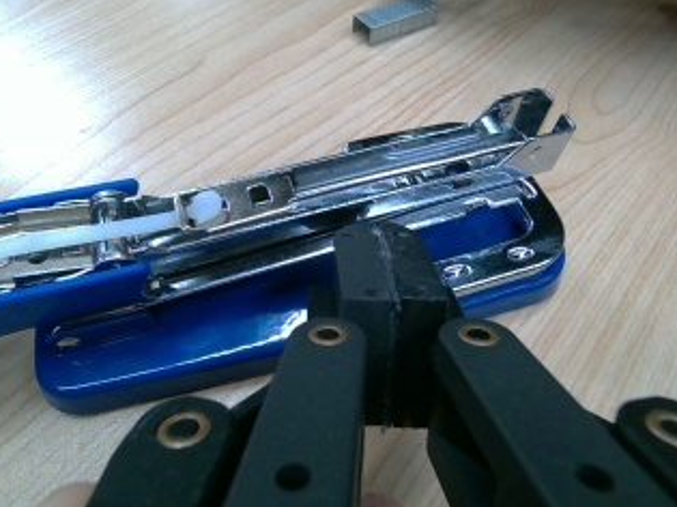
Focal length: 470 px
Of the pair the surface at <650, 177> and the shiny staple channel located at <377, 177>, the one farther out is the surface at <650, 177>.
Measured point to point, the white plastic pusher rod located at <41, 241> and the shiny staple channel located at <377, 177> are 7.1 centimetres apart.
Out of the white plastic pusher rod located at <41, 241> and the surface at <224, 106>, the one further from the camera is the surface at <224, 106>.
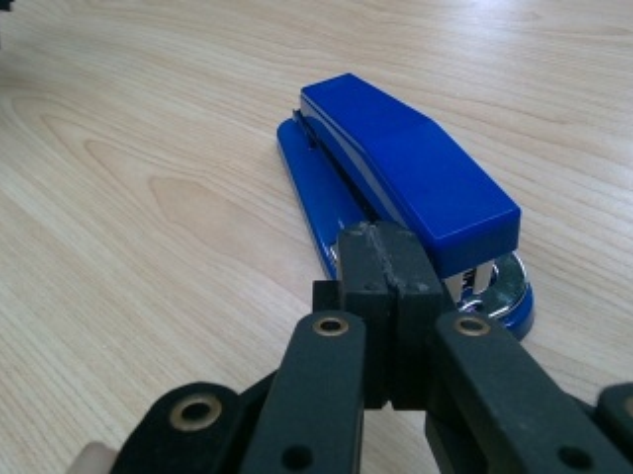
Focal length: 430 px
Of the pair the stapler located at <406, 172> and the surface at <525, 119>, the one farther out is the surface at <525, 119>.
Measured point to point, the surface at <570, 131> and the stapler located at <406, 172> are 13.4 centimetres apart.
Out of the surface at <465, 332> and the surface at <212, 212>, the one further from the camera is the surface at <212, 212>.
